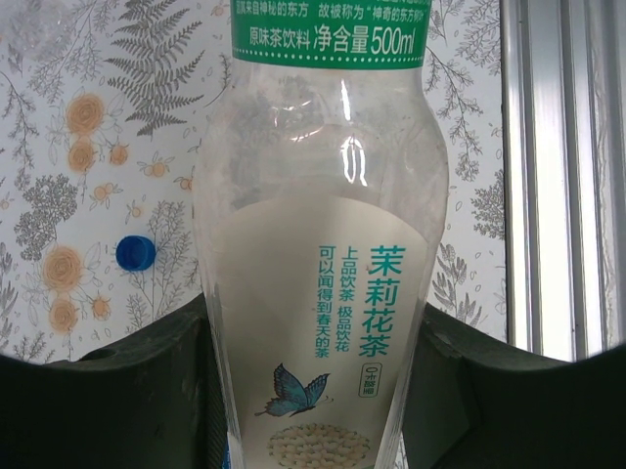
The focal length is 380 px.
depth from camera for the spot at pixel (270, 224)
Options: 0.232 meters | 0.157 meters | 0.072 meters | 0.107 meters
0.072 meters

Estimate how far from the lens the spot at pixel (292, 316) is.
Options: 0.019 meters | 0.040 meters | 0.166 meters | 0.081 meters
0.081 meters

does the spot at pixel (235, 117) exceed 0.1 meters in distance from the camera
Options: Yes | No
No

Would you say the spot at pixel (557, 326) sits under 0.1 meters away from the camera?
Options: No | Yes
No

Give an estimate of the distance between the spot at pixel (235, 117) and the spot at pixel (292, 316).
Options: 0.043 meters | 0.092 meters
0.043 meters

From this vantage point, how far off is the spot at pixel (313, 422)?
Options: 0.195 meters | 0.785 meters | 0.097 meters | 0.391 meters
0.097 meters

